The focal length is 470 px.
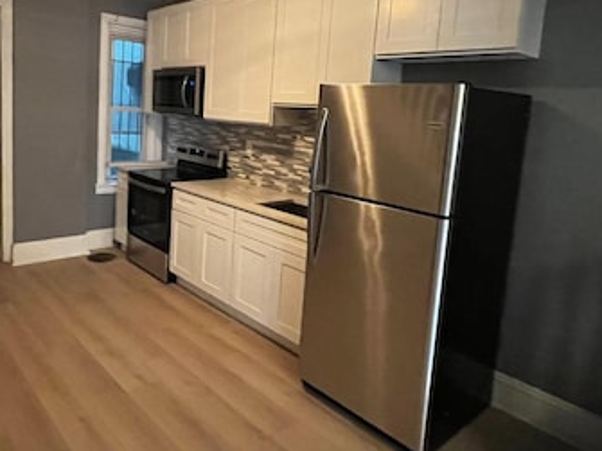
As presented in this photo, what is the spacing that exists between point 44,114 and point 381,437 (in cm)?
352

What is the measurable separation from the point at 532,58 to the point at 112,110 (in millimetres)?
3459

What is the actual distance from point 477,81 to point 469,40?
0.39 m

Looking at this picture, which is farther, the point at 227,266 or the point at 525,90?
the point at 227,266

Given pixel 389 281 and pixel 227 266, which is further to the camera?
pixel 227 266

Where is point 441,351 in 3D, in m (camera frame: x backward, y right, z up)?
(-2.28, 0.57, -0.52)

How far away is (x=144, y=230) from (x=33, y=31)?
1.98 m

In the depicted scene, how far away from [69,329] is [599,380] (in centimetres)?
289

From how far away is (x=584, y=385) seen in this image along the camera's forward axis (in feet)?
8.59

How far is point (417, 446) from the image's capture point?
2336mm

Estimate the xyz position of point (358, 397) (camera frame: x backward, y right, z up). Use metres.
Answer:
(-2.50, 0.24, -0.81)

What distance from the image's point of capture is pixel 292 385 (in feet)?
9.07

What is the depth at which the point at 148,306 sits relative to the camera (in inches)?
135

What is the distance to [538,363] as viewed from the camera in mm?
2735

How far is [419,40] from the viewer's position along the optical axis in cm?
248

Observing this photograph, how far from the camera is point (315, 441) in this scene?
93.9 inches

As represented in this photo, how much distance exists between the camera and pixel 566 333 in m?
2.62

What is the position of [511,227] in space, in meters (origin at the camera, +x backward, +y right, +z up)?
(-2.69, 1.05, 0.02)

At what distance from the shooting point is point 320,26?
9.29 ft

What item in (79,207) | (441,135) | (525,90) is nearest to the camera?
(441,135)

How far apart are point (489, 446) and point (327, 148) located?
1.60m

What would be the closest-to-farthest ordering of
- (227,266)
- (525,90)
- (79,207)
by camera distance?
1. (525,90)
2. (227,266)
3. (79,207)

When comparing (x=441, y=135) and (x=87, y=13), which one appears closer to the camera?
(x=441, y=135)
